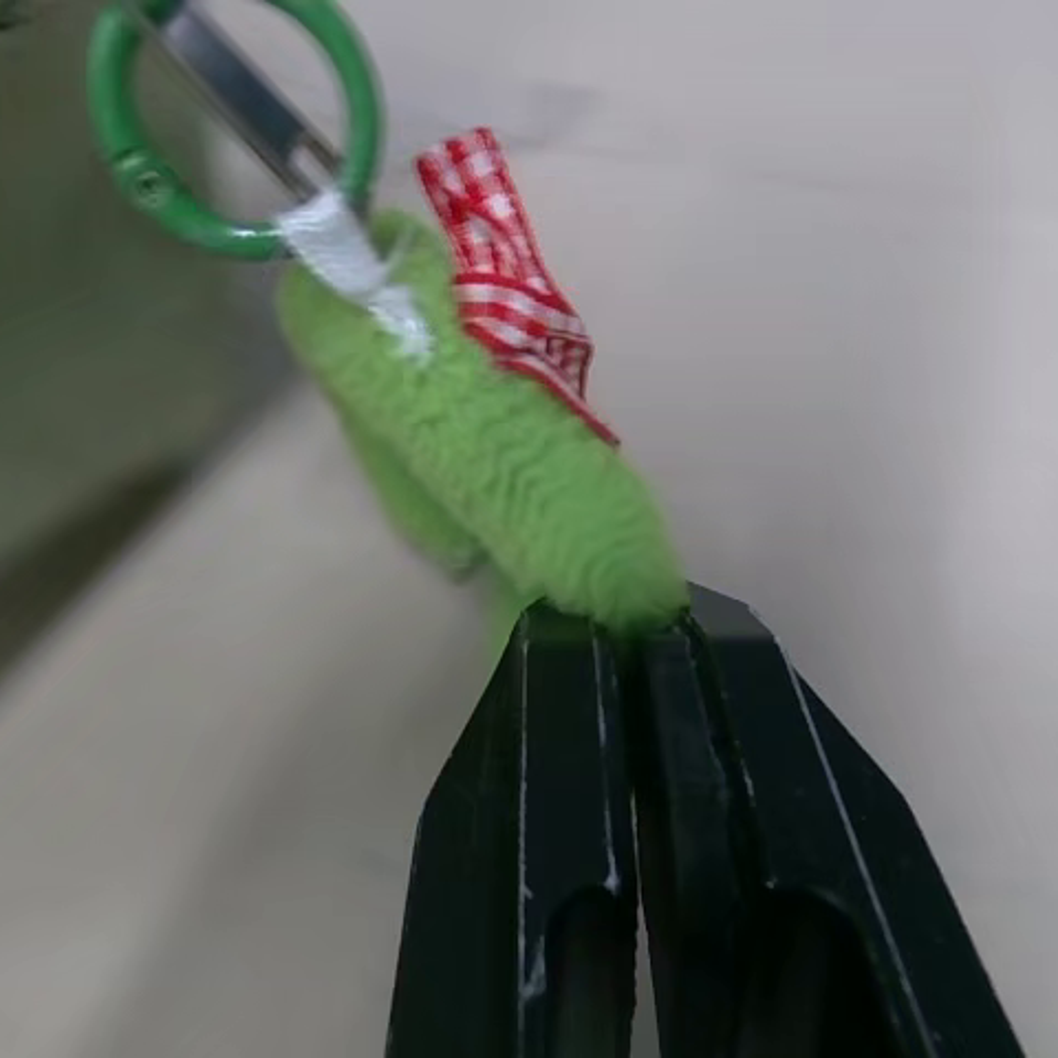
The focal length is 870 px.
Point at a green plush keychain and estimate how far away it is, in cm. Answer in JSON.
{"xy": [448, 351], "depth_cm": 9.0}
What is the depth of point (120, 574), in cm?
12.9
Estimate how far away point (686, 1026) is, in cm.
6.2
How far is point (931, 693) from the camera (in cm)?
11.0
